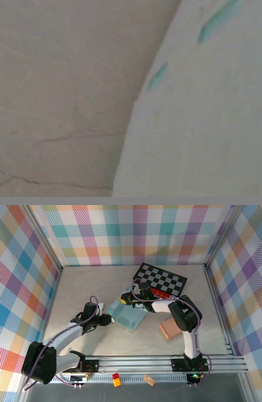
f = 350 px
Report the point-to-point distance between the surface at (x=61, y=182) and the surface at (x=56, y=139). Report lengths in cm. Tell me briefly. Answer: About 1.8 cm, straight-line.
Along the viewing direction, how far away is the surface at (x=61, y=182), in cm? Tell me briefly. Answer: 14.3 cm.
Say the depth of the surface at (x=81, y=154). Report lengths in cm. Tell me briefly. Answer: 14.8 cm or so.
